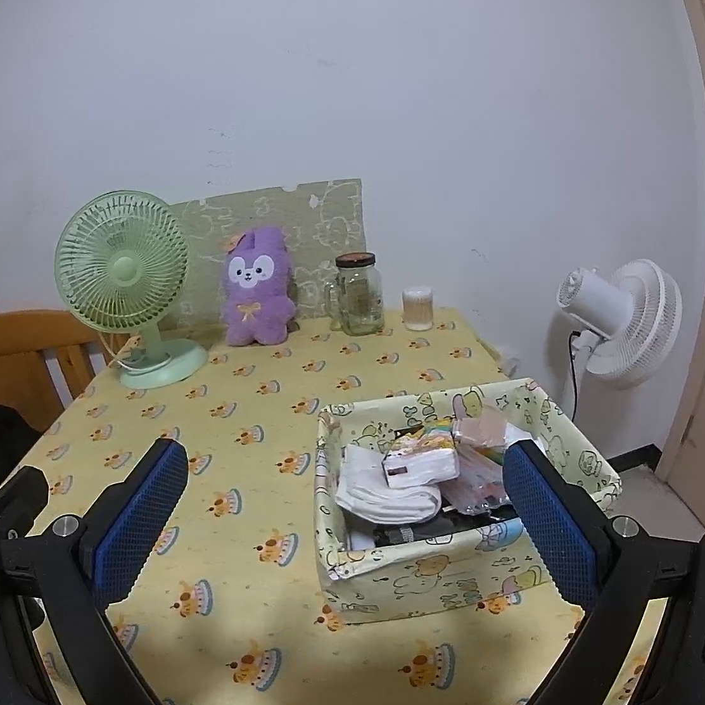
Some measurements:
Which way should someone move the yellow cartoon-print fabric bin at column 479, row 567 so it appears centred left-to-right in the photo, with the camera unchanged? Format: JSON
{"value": "left"}

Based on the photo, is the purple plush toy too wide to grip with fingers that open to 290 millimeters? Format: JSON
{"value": false}

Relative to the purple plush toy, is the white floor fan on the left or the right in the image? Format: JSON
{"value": "right"}

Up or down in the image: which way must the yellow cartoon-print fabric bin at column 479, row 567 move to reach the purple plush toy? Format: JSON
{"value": "up"}

